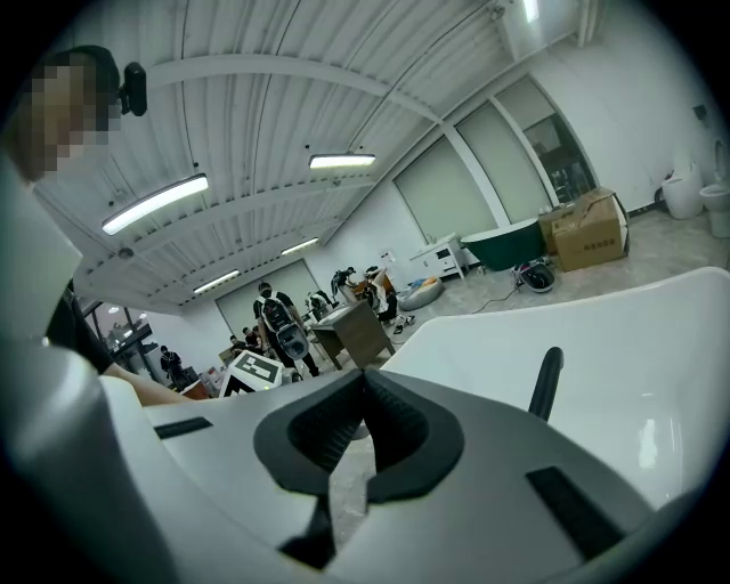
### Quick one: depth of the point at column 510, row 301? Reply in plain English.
Seen from the camera, the point at column 510, row 301 lies at a depth of 61.7 in.

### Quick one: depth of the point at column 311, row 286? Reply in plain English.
Seen from the camera, the point at column 311, row 286 lies at a depth of 209.4 in.

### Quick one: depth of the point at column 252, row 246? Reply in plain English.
Seen from the camera, the point at column 252, row 246 lies at a depth of 146.8 in.

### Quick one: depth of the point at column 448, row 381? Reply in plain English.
Seen from the camera, the point at column 448, row 381 lies at a depth of 35.7 in.

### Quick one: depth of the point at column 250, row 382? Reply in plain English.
Seen from the camera, the point at column 250, row 382 lies at a depth of 6.4 in.

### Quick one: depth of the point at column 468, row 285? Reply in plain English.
Seen from the camera, the point at column 468, row 285 lies at a depth of 101.4 in.

